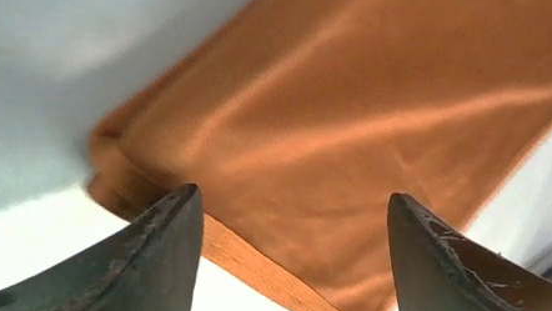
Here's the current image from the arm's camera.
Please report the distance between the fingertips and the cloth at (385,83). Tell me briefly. Approximately 7.4 centimeters.
